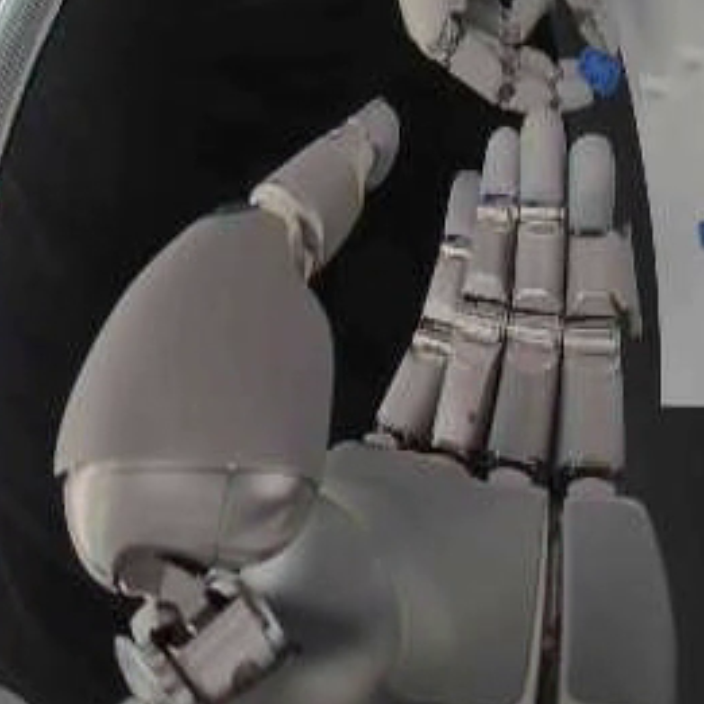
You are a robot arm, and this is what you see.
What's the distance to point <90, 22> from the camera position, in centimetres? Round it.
About 90 centimetres
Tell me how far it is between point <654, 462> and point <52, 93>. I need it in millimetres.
About 1657 millimetres
